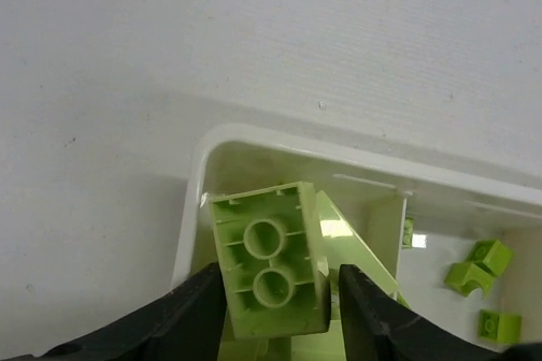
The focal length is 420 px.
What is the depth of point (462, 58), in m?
0.249
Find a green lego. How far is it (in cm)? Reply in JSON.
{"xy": [267, 229], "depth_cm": 13.8}
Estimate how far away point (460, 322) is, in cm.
22.7
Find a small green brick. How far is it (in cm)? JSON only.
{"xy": [491, 256], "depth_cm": 21.7}
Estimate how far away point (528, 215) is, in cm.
19.6
